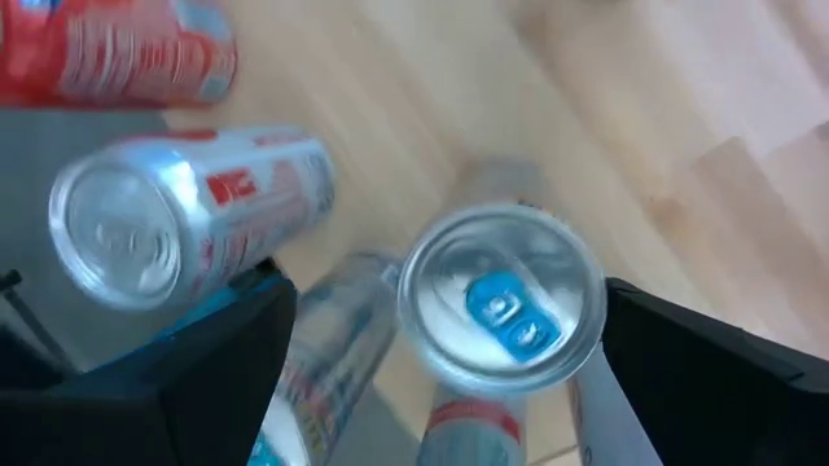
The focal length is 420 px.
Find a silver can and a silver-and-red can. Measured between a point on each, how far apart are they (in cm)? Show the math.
Silver can: at (176, 206), depth: about 13.9 cm
Silver-and-red can: at (473, 438), depth: about 20.7 cm
Offset in the image plane: about 15.5 cm
Depth offset = 20.7 - 13.9 = 6.8 cm
Distance = sqrt(offset in the image plane^2 + depth offset^2) = sqrt(15.5^2 + 6.8^2) = 16.9 cm
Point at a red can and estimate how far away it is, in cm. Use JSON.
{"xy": [96, 53], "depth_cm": 15.9}
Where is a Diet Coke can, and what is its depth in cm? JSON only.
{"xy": [346, 324], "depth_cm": 18.4}
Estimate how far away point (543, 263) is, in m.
0.10
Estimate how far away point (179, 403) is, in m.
0.06
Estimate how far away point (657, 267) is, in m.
0.23
